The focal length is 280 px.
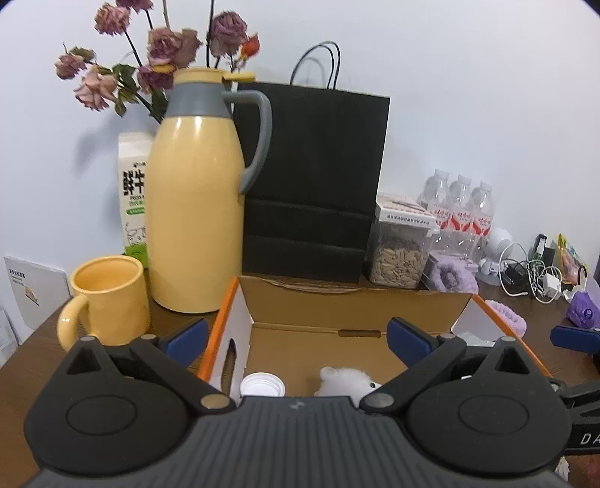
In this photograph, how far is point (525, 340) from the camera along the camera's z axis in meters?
0.350

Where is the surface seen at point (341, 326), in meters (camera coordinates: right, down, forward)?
(0.056, 0.098, 0.354)

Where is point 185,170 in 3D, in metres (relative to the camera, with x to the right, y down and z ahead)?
(-0.129, -0.092, 0.292)

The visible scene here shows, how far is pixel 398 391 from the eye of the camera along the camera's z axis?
0.063m

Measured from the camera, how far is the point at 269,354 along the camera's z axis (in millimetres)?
305

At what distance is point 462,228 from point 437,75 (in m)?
0.341

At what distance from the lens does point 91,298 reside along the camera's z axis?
233mm

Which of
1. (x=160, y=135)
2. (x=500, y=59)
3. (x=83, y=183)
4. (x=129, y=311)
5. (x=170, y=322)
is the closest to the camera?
(x=129, y=311)

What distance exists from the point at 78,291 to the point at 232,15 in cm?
40.9

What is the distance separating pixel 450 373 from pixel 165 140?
0.343 metres

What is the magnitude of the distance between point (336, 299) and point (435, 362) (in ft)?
0.864

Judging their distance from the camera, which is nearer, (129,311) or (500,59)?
(129,311)

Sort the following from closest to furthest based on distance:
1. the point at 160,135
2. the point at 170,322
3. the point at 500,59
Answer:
the point at 160,135, the point at 170,322, the point at 500,59

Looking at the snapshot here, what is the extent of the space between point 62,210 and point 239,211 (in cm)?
63.5

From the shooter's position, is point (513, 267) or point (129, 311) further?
point (513, 267)

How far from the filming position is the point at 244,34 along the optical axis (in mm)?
303

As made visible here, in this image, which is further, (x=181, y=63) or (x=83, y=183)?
(x=83, y=183)

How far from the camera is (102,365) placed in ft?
0.215

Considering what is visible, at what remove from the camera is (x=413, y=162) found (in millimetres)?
541

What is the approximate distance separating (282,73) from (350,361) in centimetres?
51.9

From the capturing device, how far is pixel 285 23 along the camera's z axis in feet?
1.416

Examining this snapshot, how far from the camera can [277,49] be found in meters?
0.456

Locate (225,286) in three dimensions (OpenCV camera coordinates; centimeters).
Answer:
(-9.9, 4.8, 36.5)
